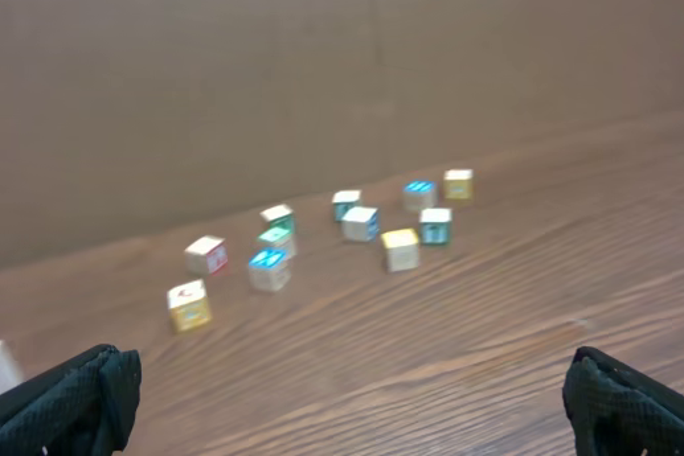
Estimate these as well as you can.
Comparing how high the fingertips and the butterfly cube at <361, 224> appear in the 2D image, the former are lower.
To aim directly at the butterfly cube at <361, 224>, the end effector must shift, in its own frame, down.
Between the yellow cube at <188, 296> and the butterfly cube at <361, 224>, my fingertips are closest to the yellow cube.
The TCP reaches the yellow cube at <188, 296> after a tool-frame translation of 13.6 cm left, 16.8 cm down and 25.5 cm forward.
